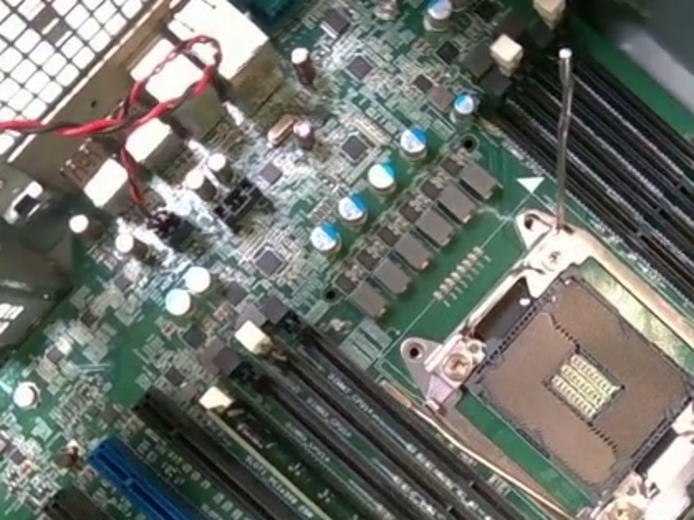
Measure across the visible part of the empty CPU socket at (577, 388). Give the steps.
Actual span ≈ 6.4 cm
Opposite edges: (530, 444), (657, 295)
Apparent span = √((657 - 530)² + (444 - 295)²) = 196 px
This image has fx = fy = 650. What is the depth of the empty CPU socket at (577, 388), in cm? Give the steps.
Distance from the camera = focal length · actual span / apparent span = 650 · 6.4 / 196 = 21.2 cm
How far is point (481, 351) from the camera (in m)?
0.208
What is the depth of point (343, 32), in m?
0.214
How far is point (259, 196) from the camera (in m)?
0.209
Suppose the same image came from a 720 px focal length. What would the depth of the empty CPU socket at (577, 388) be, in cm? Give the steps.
Distance from the camera = focal length · actual span / apparent span = 720 · 6.4 / 196 = 23.5 cm
